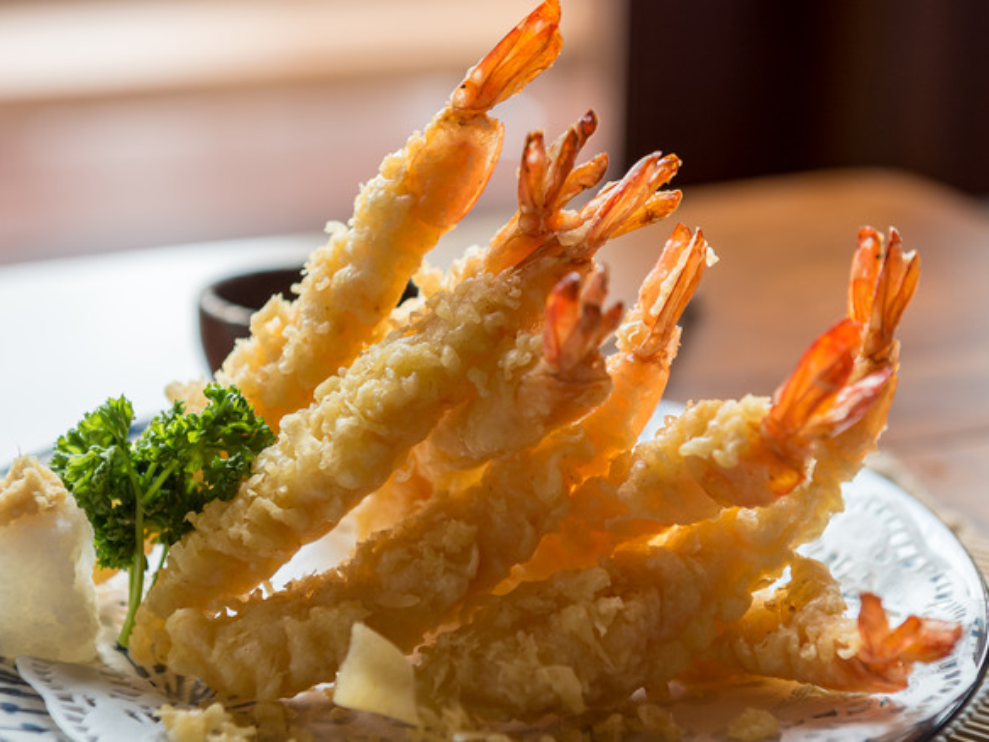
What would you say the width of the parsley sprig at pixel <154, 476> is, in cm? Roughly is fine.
4
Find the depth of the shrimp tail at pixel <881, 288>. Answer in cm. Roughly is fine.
42
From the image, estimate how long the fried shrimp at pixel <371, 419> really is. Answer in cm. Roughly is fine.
15
